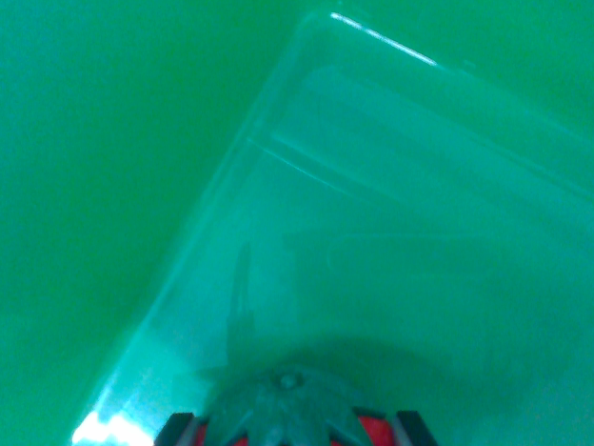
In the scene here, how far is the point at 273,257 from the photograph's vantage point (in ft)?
0.52

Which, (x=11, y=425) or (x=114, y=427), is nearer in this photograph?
(x=11, y=425)

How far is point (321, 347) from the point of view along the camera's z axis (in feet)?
0.51

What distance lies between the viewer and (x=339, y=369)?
0.15 m

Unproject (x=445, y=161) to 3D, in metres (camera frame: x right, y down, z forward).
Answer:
(0.040, -0.016, 0.156)

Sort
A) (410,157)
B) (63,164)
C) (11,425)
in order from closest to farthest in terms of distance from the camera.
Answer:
(63,164)
(11,425)
(410,157)

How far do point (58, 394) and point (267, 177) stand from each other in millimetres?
77

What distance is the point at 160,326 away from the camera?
0.524 ft

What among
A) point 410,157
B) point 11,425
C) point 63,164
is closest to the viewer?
point 63,164

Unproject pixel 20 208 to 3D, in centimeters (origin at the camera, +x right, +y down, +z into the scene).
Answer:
(-4.9, -0.3, 10.5)

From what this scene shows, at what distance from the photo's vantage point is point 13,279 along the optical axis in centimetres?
11.1

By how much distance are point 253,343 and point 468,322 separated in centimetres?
5.7

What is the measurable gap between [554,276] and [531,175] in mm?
27

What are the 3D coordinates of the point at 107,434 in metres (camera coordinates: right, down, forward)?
(-0.052, 0.057, 0.159)

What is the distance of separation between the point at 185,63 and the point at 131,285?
0.06 m

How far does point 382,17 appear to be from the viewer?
0.514 ft

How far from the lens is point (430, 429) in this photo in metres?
0.15

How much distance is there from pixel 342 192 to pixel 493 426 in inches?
2.86

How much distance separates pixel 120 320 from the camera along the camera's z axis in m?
0.15

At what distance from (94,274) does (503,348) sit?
104mm

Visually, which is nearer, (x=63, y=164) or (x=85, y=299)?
(x=63, y=164)

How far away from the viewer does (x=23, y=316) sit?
0.393 feet

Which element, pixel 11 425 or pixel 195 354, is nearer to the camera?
pixel 11 425
